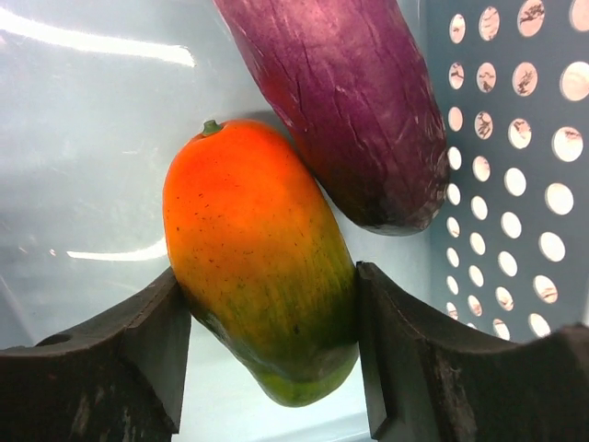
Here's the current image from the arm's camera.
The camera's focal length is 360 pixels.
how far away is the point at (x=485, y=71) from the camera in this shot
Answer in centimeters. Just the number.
11.0
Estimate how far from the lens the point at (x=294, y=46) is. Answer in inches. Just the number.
3.0
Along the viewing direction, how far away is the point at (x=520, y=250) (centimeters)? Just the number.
11.4
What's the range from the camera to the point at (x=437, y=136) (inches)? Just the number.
4.2
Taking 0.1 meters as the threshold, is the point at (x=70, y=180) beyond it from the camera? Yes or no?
yes
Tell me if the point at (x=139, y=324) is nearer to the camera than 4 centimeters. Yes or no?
no
